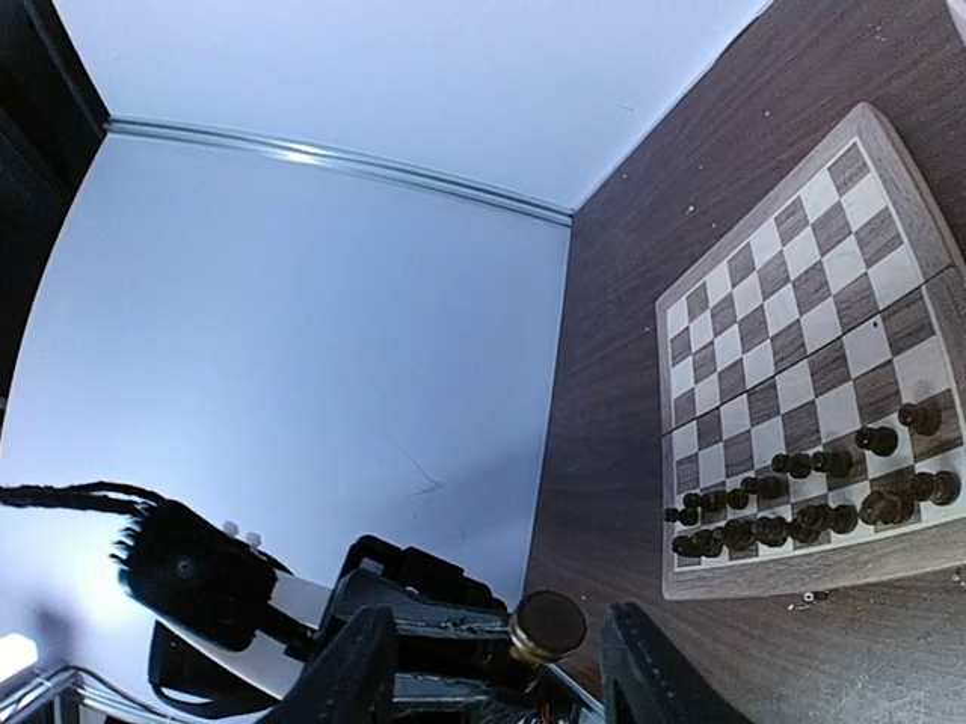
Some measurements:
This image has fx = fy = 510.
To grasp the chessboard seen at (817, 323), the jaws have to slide right.
